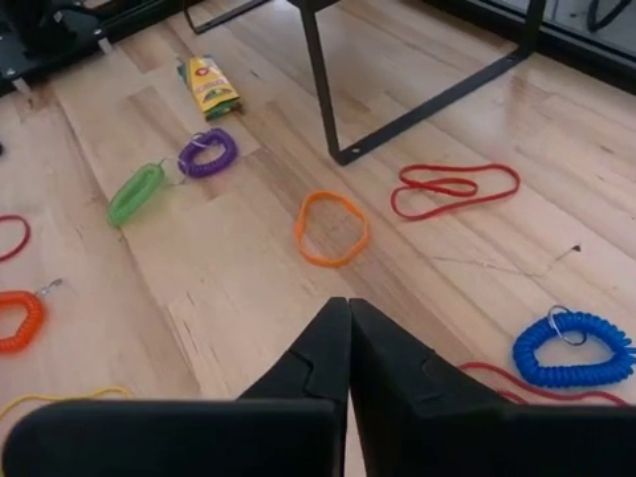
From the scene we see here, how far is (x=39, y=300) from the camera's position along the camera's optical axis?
0.308m

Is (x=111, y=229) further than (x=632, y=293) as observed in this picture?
Yes

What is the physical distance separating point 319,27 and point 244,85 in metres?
0.119

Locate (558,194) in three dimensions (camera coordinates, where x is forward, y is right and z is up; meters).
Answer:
(0.294, 0.165, 0.030)

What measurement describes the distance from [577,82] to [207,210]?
1.056ft

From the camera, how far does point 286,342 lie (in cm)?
26.2

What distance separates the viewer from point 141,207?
35.2cm

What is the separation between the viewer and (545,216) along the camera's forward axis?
285 mm

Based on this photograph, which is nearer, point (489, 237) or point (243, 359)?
point (243, 359)

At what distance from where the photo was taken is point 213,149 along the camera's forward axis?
0.379 metres

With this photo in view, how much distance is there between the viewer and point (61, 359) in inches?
10.99

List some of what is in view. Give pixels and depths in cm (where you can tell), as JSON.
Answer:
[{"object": "red band", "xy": [456, 190]}, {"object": "blue coil", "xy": [575, 347], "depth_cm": 23.0}, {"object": "purple coil", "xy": [207, 151], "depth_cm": 37.8}]

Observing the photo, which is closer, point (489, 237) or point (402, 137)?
point (489, 237)

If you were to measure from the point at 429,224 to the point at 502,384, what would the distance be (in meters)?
0.113

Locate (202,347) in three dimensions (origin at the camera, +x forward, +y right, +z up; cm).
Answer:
(26.8, -7.3, -6.9)

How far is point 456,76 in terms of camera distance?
0.386m

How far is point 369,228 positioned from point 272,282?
77 mm

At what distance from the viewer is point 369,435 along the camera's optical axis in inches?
3.19
